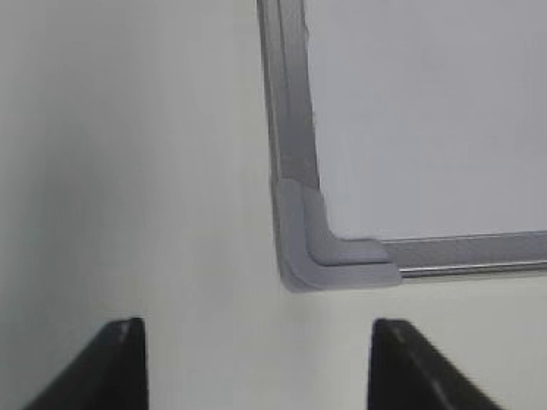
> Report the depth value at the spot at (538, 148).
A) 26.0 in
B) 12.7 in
B)
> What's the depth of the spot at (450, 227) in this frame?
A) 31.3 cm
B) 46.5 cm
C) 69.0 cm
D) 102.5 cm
A)
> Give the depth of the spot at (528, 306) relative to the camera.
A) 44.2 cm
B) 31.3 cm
B)
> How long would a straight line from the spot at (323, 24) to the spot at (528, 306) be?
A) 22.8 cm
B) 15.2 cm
B)
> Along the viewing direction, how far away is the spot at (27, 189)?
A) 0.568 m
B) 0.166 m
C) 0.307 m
C)
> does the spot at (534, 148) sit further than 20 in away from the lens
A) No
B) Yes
A)
